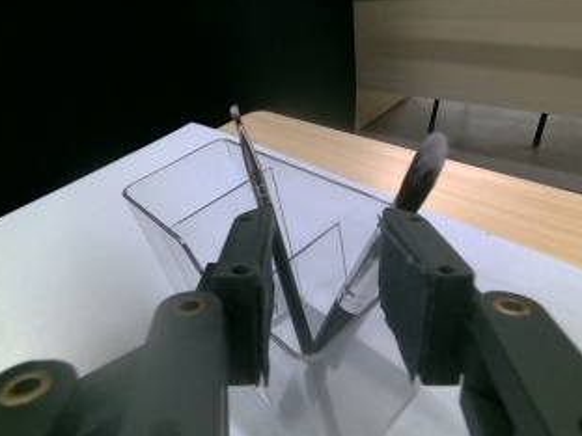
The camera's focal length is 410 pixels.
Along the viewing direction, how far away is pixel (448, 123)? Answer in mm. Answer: 1783 millimetres from the camera.
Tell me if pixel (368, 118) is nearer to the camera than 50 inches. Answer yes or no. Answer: No.
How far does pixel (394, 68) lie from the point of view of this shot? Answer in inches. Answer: Depth: 57.5 inches.
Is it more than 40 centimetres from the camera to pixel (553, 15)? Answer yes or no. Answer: Yes.
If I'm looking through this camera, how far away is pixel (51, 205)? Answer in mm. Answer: 409 millimetres, roughly.
